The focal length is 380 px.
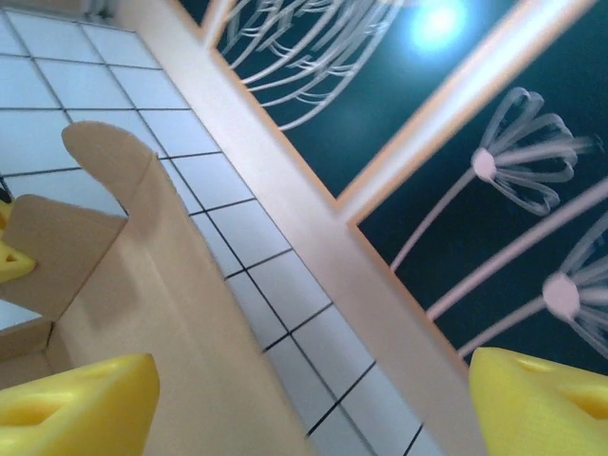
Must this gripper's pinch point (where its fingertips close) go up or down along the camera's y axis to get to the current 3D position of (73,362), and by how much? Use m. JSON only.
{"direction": "down", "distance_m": 0.059}

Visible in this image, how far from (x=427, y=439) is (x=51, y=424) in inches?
20.86

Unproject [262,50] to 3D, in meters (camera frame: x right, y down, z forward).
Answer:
(-0.057, -0.250, 0.516)

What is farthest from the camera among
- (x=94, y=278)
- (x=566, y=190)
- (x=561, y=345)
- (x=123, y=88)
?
(x=123, y=88)

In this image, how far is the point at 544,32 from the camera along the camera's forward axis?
0.325 metres

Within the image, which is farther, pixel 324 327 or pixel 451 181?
pixel 324 327

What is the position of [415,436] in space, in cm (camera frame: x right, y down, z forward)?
(14.4, 26.4, 48.1)

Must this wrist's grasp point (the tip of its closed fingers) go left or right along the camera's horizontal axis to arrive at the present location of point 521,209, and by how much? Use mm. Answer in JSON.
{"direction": "right", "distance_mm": 213}

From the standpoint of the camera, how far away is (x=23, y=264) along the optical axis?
0.683 ft

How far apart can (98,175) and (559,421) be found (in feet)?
0.605

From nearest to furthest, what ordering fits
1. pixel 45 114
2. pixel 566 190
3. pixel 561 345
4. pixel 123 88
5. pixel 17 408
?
pixel 17 408
pixel 566 190
pixel 561 345
pixel 45 114
pixel 123 88

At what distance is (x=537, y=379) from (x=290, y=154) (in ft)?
1.580

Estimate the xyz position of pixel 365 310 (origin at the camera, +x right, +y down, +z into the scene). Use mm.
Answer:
(84, 106, 511)

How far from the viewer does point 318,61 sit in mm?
467

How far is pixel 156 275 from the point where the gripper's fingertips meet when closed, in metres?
0.116

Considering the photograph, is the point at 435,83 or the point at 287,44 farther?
the point at 287,44

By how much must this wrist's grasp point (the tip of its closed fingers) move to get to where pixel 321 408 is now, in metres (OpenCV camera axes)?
(0.018, 0.169, 0.337)

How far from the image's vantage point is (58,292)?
0.240m

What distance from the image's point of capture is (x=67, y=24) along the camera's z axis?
592mm

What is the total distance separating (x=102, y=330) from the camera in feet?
0.756

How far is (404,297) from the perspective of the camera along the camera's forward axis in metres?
0.471

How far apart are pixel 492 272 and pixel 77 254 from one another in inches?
14.99

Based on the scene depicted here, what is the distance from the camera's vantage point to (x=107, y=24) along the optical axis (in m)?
0.677

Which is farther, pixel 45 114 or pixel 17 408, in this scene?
pixel 45 114

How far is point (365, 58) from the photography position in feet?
1.409

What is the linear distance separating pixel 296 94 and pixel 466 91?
0.218 meters

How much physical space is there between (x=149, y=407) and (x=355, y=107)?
0.421 m
